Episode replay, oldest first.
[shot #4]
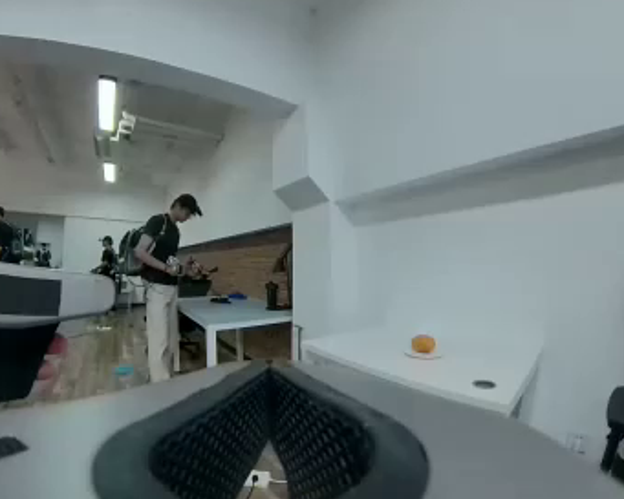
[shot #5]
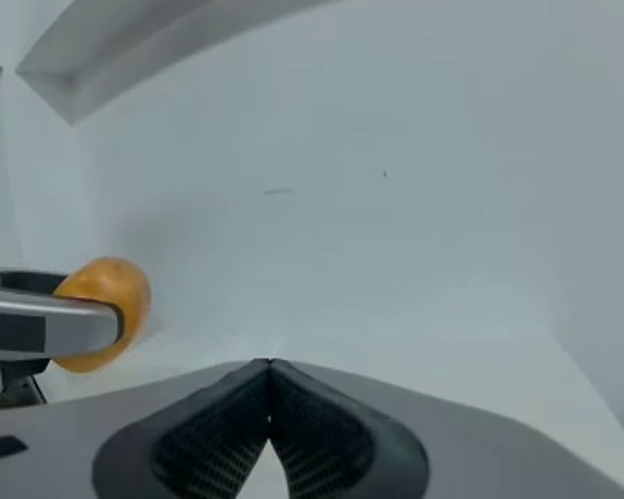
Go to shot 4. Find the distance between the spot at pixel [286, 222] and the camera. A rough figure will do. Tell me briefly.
Somewhere near 218 cm.

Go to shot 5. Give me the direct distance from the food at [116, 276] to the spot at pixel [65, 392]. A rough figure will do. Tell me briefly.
Roughly 83 cm in a straight line.

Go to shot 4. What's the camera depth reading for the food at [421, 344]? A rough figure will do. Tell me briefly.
Approximately 100 cm.

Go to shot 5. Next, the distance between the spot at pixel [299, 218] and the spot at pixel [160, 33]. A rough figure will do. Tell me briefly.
I'd say 48 cm.

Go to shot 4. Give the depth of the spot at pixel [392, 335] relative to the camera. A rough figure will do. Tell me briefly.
Depth: 131 cm.

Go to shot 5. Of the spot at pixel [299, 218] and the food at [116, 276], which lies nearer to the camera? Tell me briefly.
The food at [116, 276], by the look of it.

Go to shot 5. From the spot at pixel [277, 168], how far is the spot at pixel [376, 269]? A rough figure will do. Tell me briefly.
Estimated: 23 cm.

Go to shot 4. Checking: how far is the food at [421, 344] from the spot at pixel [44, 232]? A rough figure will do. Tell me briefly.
Around 692 cm.

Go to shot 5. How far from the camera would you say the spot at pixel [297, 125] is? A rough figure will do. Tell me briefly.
Looks like 41 cm.

